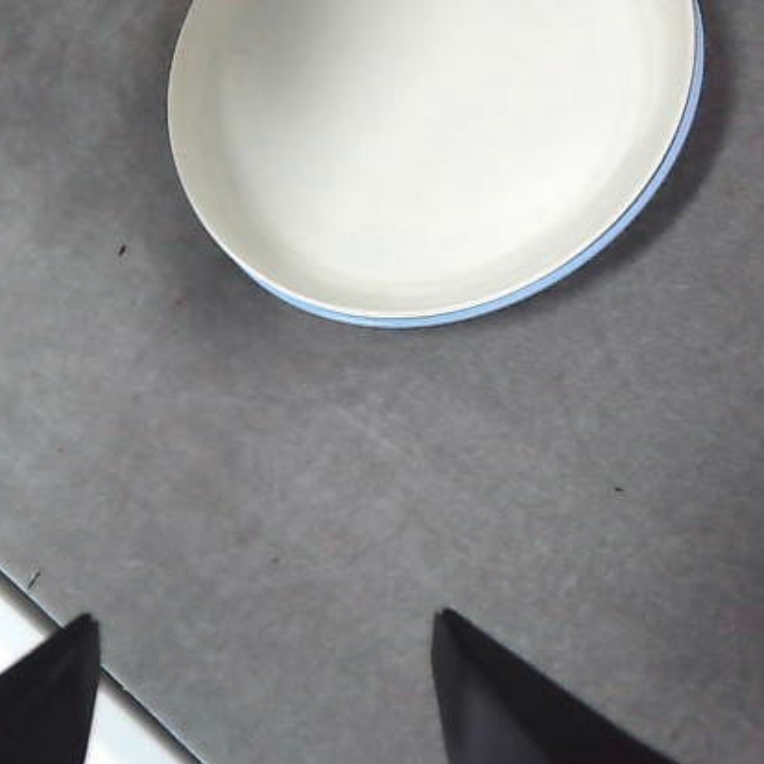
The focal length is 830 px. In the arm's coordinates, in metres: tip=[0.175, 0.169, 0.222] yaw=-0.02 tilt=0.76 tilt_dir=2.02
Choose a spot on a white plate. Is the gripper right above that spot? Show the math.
White plate: pixel (432, 139)
Where the gripper would land: (478, 674)
Error right in the image ≈ -0.002 m
Error up in the image ≈ 0.214 m
Image right, in the arm's axes = (cos(yaw), sin(yaw)) = (cos(-0.02), sin(-0.02)) = (1.000, -0.020)
Image up, in the arm's axes = (-sin(yaw), cos(yaw)) = (0.020, 1.000)
Move = error right * image right + error up * image up = -0.002 * (1.000, -0.020) + 0.214 * (0.020, 1.000) = (0.002, 0.214) m
Target = tip + move = (0.175, 0.169) + (0.002, 0.214) = (0.177, 0.383) m
Length of the move = sqrt(0.002^2 + 0.214^2) = 0.214 m
Lined up (within 0.02 m)? 0.214 >= 0.02, so no
